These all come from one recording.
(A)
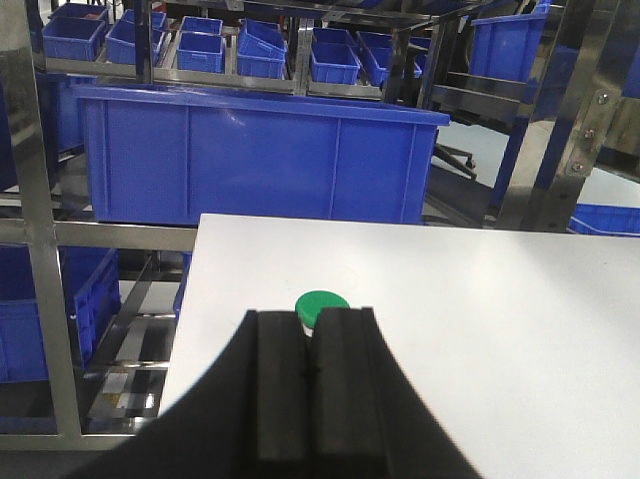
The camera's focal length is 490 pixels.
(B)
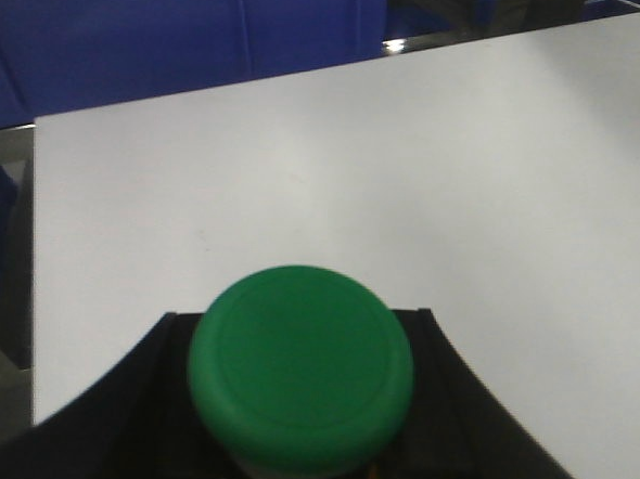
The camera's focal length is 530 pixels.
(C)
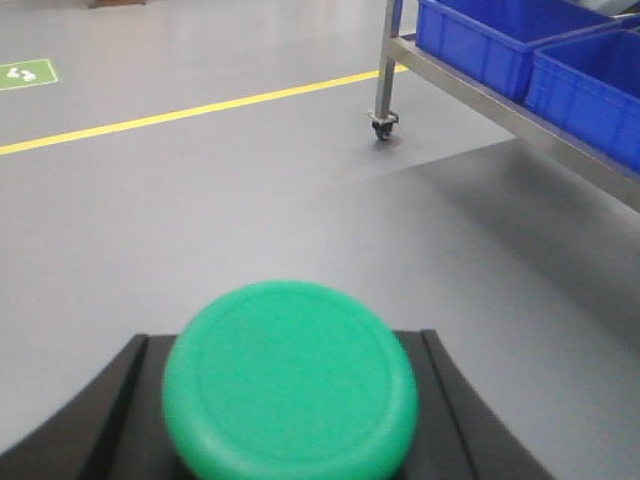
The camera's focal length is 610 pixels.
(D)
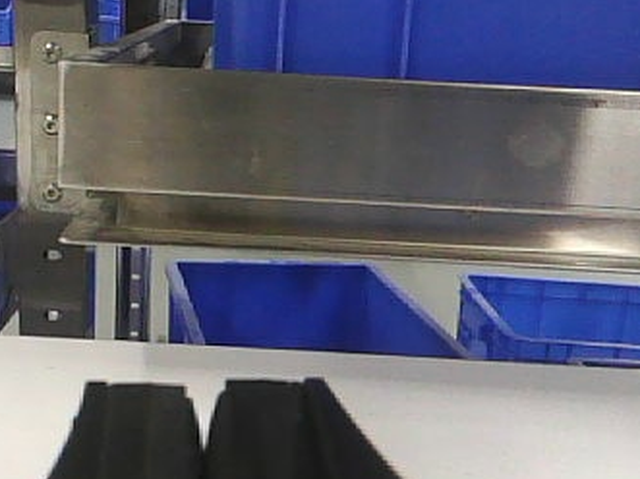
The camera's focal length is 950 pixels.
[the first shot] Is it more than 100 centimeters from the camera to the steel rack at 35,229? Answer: no
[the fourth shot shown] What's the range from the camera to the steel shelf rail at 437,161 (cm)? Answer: The depth of the steel shelf rail at 437,161 is 52 centimeters.
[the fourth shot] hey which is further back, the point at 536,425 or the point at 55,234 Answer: For the point at 536,425 versus the point at 55,234, the deeper object is the point at 55,234.
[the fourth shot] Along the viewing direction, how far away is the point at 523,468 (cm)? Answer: The scene depth at the point at 523,468 is 50 centimeters.
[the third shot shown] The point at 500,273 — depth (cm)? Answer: Measured from the camera, the point at 500,273 is 166 centimeters away.
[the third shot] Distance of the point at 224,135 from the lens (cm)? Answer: Judging by eye, the point at 224,135 is 219 centimeters from the camera.
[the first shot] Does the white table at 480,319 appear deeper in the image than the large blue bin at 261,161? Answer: no
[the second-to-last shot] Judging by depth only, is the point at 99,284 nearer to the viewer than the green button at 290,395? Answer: no
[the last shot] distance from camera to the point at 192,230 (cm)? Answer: The scene depth at the point at 192,230 is 52 centimeters.
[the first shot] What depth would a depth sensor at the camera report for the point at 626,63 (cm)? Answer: The point at 626,63 lies at roughly 64 centimeters from the camera.
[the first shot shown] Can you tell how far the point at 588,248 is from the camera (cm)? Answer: The estimated depth of the point at 588,248 from the camera is 61 centimeters.
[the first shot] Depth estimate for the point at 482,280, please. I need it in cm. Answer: The depth of the point at 482,280 is 52 centimeters.
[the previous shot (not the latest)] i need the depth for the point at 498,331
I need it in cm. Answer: The point at 498,331 sits 150 centimeters from the camera.
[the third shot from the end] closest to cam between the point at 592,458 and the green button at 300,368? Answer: When the point at 592,458 and the green button at 300,368 are compared by distance to the camera, the closer is the green button at 300,368.
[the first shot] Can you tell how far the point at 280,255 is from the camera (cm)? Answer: The photo places the point at 280,255 at a depth of 52 centimeters.
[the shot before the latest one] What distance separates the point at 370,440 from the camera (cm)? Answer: Measured from the camera, the point at 370,440 is 9 centimeters away.
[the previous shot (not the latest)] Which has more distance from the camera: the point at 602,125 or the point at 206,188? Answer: Of the pair the point at 206,188 and the point at 602,125, the one farther out is the point at 206,188.
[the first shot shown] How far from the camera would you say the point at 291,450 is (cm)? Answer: Relative to the camera, the point at 291,450 sits at a depth of 7 centimeters.
